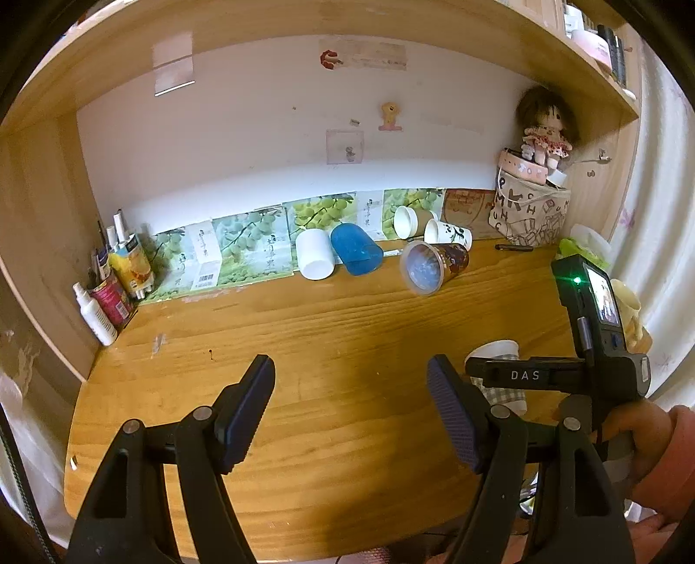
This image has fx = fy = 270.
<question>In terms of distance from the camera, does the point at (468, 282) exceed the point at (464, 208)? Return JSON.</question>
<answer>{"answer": false}</answer>
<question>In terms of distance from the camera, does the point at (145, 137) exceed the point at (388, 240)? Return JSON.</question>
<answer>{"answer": false}</answer>
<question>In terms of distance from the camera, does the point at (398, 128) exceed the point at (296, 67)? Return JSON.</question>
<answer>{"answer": true}</answer>
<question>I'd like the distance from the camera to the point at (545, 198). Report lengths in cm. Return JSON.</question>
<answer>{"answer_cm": 46.9}</answer>
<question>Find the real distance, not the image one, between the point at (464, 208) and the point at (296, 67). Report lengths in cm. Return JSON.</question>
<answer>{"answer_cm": 50.4}</answer>
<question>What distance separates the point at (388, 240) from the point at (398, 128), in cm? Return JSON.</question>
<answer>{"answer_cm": 24.6}</answer>
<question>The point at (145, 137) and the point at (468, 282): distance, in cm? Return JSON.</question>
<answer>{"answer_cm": 67.4}</answer>
